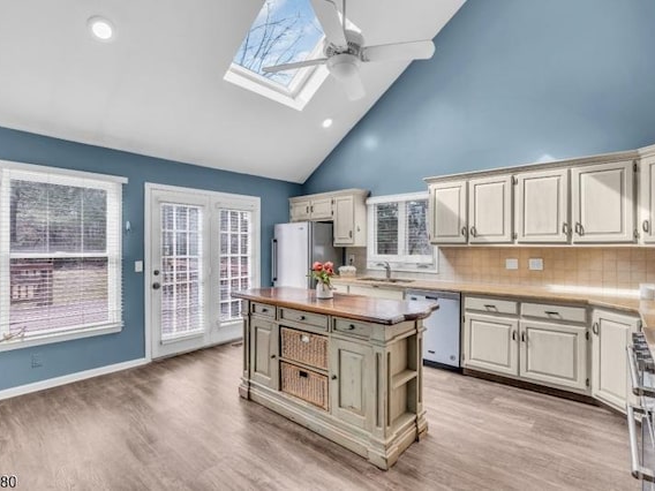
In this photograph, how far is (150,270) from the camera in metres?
4.35

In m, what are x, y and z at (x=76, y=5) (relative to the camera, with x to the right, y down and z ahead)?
(-1.90, -1.82, 2.70)

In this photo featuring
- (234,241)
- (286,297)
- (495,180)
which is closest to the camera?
(286,297)

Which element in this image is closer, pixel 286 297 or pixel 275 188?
pixel 286 297

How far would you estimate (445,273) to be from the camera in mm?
4597

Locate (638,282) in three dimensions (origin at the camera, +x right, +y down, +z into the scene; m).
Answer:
(2.86, 0.34, 3.33)

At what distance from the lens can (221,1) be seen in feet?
10.1

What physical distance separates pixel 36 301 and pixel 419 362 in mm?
3676

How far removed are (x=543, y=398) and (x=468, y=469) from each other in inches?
59.4

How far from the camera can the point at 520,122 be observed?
158 inches

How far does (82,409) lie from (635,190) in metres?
5.11

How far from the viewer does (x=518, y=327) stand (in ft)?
11.4

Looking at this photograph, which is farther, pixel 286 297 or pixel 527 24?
pixel 527 24

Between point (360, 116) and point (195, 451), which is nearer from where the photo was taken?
point (195, 451)

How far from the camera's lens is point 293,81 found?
14.8ft

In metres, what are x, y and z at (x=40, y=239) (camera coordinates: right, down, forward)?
(-2.85, -0.06, 3.54)

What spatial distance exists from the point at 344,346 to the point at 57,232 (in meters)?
3.20

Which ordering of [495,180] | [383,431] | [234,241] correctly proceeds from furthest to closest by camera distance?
[234,241] > [495,180] > [383,431]

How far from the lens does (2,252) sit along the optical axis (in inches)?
130

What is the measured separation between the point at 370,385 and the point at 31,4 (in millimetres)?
3674

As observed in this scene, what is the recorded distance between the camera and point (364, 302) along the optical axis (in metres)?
2.83

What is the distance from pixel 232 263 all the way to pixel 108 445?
2.95 meters

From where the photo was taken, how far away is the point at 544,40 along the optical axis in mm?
3840
